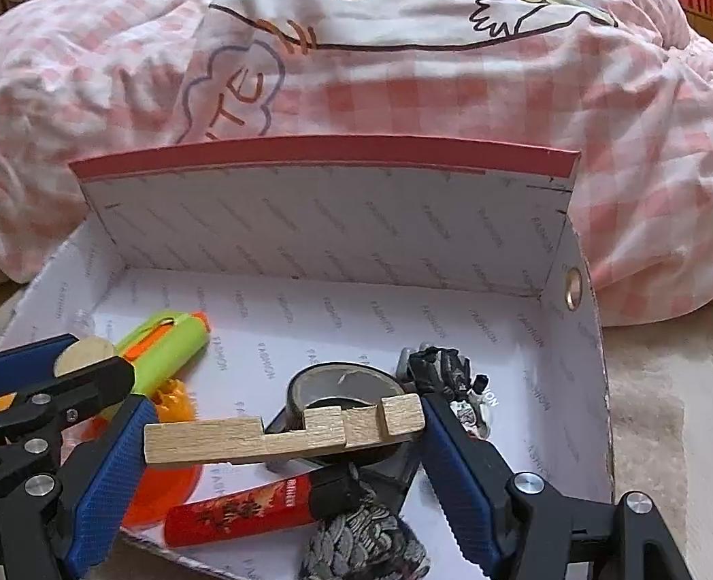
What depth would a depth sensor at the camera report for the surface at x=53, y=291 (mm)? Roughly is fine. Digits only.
201
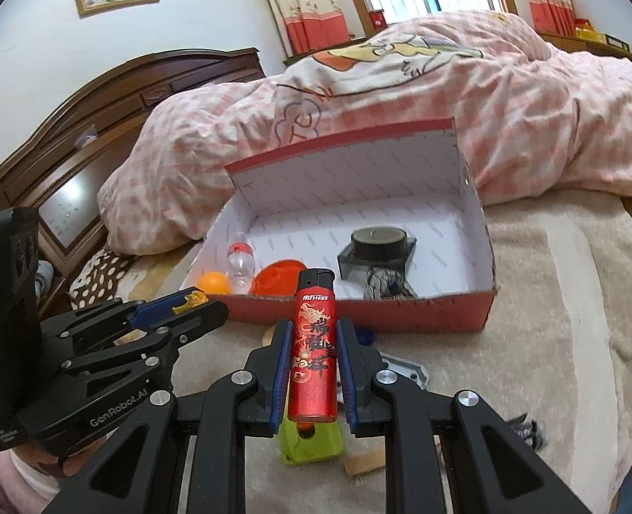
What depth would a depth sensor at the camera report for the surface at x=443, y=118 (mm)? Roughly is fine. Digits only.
206
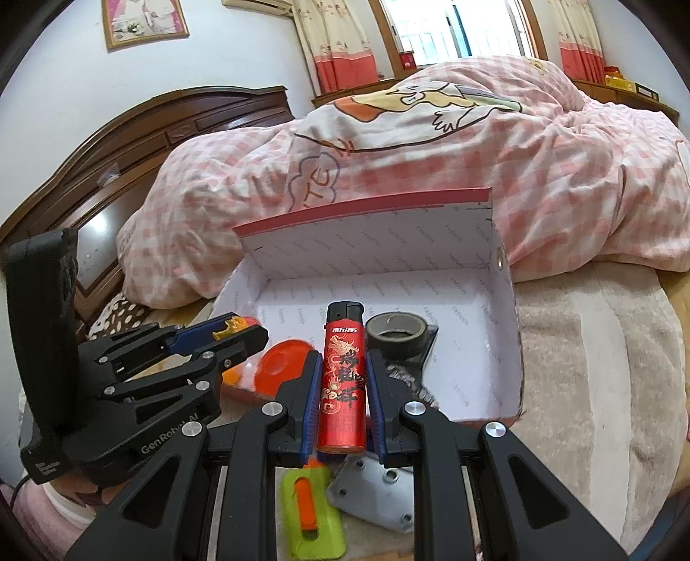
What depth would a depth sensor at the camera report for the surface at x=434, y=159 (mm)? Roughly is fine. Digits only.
227
